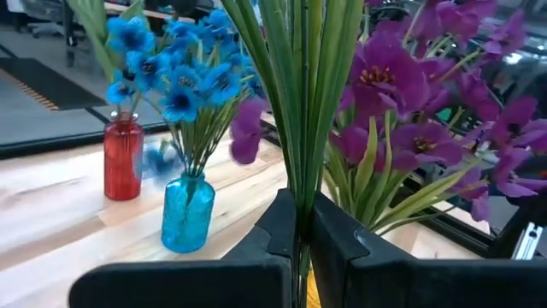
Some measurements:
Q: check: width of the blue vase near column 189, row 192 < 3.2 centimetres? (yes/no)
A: no
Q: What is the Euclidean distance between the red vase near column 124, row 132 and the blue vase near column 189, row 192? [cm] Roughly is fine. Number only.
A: 14
